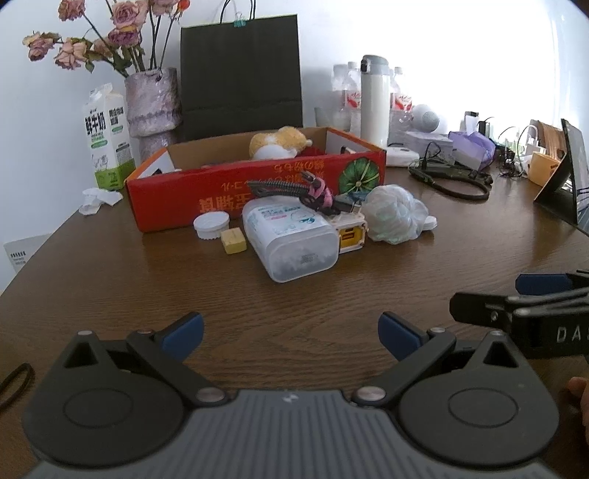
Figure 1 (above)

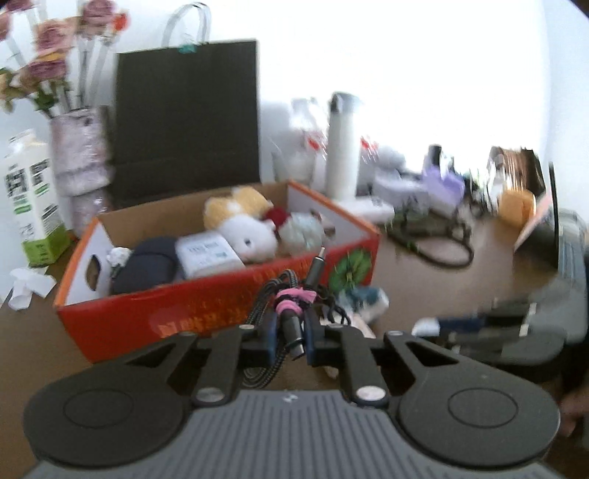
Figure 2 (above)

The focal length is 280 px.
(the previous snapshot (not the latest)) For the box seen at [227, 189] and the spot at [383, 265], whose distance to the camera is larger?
the box seen at [227, 189]

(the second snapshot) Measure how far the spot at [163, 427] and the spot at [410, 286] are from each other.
13.0 inches

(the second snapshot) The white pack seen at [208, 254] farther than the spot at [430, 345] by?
8.3 inches

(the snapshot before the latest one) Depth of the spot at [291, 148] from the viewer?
17.6 inches

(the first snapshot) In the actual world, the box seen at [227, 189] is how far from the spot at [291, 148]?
7.3 inches

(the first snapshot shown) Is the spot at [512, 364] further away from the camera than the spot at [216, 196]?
no

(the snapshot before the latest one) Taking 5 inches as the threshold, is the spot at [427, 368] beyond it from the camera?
no

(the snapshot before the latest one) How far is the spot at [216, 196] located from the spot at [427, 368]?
11.4 inches

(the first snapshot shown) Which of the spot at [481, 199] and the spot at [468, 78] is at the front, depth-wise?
the spot at [481, 199]

